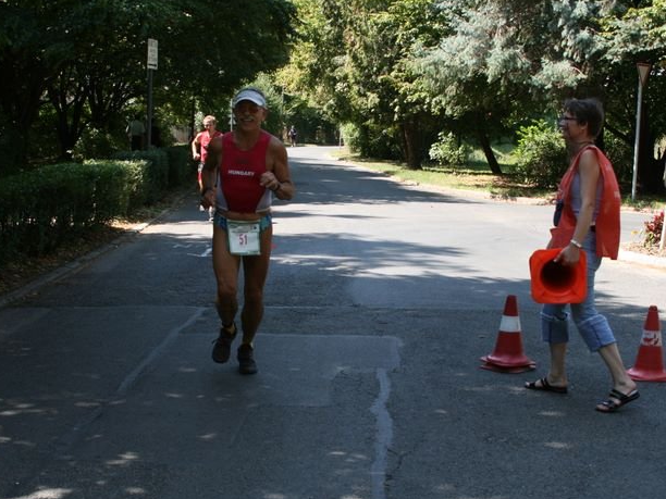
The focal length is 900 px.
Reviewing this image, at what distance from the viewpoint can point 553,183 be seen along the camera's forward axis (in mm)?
30160

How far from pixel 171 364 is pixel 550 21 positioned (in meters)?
20.3

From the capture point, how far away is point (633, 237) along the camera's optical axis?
1547cm

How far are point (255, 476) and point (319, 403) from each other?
127cm

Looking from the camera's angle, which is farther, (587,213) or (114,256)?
(114,256)

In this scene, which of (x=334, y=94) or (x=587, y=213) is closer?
(x=587, y=213)

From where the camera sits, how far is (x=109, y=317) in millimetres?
8254

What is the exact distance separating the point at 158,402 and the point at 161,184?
15.3 m

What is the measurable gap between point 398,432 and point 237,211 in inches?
76.8

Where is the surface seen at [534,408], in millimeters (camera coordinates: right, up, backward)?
(1264, -995, -5588)

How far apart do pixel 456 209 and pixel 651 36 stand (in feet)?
21.2

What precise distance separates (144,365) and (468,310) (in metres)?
3.52

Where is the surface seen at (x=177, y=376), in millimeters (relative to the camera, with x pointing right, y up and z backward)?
(-1084, -891, -6252)

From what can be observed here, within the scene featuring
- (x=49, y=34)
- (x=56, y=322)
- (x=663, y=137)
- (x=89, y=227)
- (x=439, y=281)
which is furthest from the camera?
(x=663, y=137)

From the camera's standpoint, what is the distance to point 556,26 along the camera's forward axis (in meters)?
24.0

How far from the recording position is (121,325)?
7.92 metres

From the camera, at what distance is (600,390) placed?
5.99m

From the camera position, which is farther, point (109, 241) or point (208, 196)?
point (109, 241)

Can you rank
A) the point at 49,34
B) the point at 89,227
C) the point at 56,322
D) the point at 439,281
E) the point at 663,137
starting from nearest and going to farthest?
the point at 56,322 < the point at 439,281 < the point at 89,227 < the point at 49,34 < the point at 663,137

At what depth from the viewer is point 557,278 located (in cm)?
562

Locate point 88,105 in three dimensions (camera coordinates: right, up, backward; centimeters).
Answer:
(-971, 571, -3571)

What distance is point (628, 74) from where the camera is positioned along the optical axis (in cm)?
2531

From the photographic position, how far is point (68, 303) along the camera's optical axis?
8.95 meters
